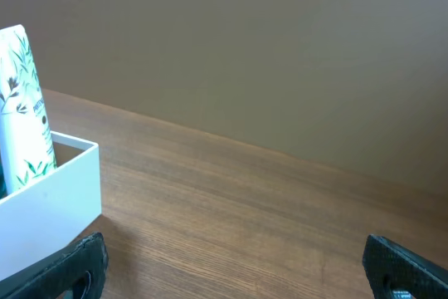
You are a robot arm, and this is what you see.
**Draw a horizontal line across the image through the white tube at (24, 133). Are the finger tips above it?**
no

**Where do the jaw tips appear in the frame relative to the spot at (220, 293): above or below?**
above

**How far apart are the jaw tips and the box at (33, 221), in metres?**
~0.236 metres

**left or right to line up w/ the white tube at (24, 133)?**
left

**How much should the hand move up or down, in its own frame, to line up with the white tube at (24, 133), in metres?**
0.020 metres down

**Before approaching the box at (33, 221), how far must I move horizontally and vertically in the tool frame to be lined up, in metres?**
0.187 metres left and 0.086 metres down

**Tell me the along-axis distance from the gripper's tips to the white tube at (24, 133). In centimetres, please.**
~16.1 centimetres

